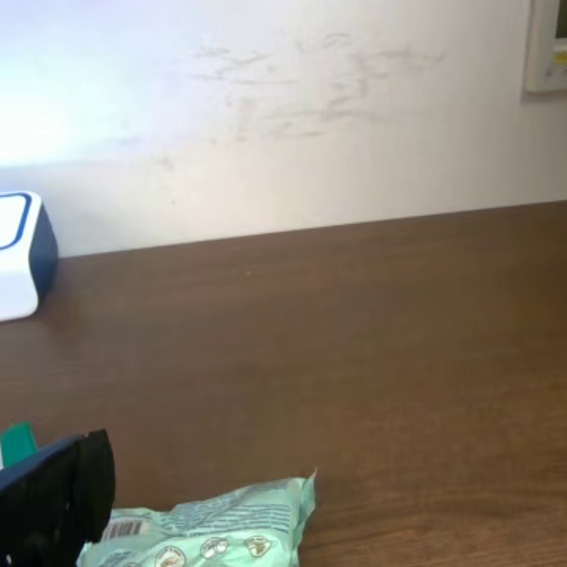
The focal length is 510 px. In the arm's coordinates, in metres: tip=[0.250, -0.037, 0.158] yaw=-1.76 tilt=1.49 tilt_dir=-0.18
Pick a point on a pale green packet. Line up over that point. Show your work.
Pale green packet: at (237, 529)
Where the gripper would land: below the image
Error right in the image: about -0.058 m
Error up in the image: about 0.075 m
Image right, in the arm's axes = (cos(yaw), sin(yaw)) = (cos(-1.76), sin(-1.76)) = (-0.188, -0.982)
Image up, in the arm's axes = (-sin(yaw), cos(yaw)) = (0.982, -0.188)
Move = error right * image right + error up * image up = -0.058 * (-0.188, -0.982) + 0.075 * (0.982, -0.188) = (0.085, 0.043) m
New position = tip + move = (0.250, -0.037) + (0.085, 0.043) = (0.335, 0.006) m
Length of the move = sqrt(0.085^2 + 0.043^2) = 0.095 m
Lined up already (within 0.02 m)? 0.095 >= 0.02, so no
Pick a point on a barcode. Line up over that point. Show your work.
Barcode: at (122, 528)
Where the gripper would land: below the image
Error right in the image: about -0.120 m
Error up in the image: about 0.091 m
Image right, in the arm's axes = (cos(yaw), sin(yaw)) = (cos(-1.76), sin(-1.76)) = (-0.188, -0.982)
Image up, in the arm's axes = (-sin(yaw), cos(yaw)) = (0.982, -0.188)
Move = error right * image right + error up * image up = -0.120 * (-0.188, -0.982) + 0.091 * (0.982, -0.188) = (0.112, 0.101) m
New position = tip + move = (0.250, -0.037) + (0.112, 0.101) = (0.362, 0.064) m
Length of the move = sqrt(0.112^2 + 0.101^2) = 0.151 m
Lined up already (within 0.02 m)? 0.151 >= 0.02, so no
